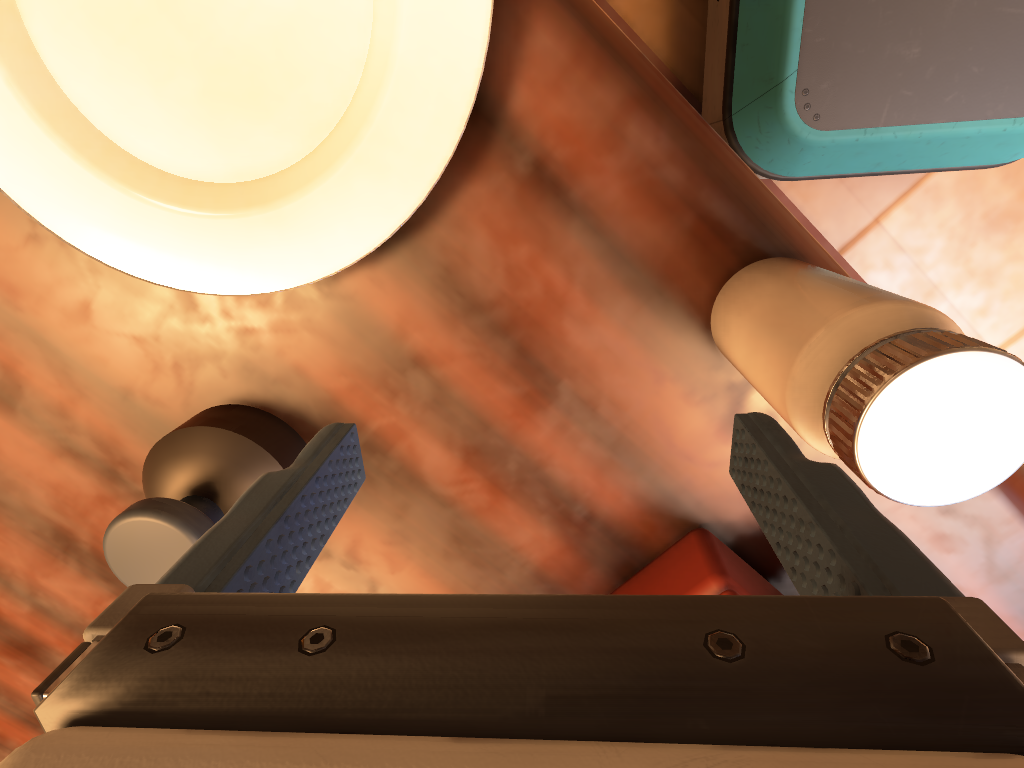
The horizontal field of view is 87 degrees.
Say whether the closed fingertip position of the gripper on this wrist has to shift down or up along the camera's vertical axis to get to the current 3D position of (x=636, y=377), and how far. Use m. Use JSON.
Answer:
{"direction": "up", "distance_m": 0.022}

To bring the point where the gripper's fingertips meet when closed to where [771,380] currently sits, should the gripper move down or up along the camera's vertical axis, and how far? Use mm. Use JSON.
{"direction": "up", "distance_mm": 20}

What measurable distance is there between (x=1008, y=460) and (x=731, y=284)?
0.128 metres

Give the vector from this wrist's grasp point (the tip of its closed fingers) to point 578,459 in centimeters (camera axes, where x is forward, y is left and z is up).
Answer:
(13.7, -2.8, -2.3)

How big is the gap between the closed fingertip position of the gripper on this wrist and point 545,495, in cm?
15.4

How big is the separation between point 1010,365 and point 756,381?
0.079 meters

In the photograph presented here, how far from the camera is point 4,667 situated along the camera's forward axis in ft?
1.297

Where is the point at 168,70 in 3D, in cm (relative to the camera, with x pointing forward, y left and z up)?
(23.8, 15.2, 13.9)

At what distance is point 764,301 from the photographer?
0.212m

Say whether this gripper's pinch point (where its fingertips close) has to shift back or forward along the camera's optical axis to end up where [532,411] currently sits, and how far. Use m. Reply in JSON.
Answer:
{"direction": "forward", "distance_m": 0.129}

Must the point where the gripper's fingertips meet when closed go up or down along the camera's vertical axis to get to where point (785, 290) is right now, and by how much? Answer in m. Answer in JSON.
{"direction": "up", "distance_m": 0.055}

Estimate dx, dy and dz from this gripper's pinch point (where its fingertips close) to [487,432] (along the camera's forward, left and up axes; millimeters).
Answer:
(135, 22, -8)

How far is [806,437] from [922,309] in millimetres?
51

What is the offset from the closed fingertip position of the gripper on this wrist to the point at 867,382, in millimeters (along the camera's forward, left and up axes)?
(-18, -87, 19)

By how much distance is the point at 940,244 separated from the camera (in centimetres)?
95.1

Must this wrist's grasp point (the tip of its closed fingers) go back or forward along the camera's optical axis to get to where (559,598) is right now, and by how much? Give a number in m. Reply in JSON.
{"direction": "back", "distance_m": 0.090}

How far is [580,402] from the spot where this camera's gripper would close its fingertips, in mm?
128

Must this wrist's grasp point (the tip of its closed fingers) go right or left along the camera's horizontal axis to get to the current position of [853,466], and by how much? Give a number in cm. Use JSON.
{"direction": "right", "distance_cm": 8.7}

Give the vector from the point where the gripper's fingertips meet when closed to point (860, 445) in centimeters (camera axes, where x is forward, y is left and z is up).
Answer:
(-1.7, -8.6, 0.2)

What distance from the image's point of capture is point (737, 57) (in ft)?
2.288
